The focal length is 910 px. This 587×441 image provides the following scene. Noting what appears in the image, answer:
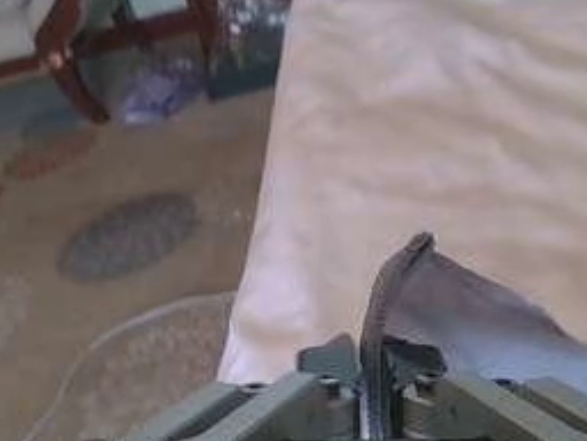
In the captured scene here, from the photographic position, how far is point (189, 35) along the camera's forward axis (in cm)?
337.7

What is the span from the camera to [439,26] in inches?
39.03

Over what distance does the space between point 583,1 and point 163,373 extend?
1052 millimetres

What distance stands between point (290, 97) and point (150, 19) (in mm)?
2616

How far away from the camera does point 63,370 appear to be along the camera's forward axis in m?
1.785

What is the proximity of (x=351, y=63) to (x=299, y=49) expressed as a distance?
116mm

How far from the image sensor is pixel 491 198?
66.6 cm

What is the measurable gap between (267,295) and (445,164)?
0.618ft

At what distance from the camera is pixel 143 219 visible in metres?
2.222

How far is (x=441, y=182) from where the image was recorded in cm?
70.5

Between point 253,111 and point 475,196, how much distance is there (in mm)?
1959

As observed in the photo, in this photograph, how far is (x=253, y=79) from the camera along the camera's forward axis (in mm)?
2772

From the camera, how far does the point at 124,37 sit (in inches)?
136.10

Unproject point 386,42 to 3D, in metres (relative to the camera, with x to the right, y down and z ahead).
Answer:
(0.104, -0.200, 1.000)

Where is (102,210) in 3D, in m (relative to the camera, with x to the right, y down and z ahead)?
(-0.491, -0.029, 2.341)

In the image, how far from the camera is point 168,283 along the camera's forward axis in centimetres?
194.3

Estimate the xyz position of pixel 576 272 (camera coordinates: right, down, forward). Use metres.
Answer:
(0.177, 0.032, 0.563)
